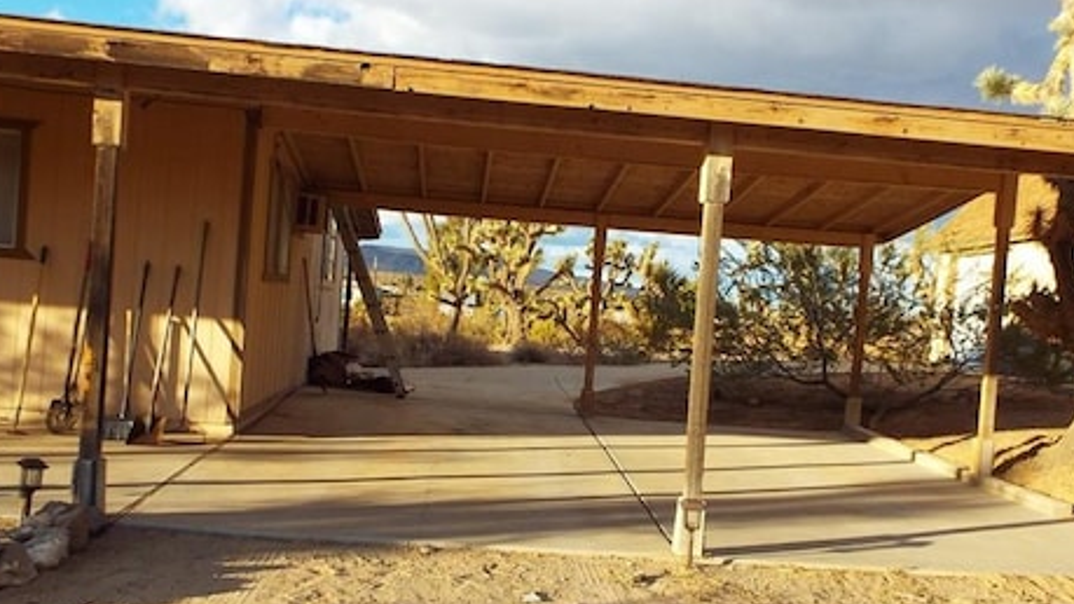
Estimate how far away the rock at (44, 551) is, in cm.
537.1
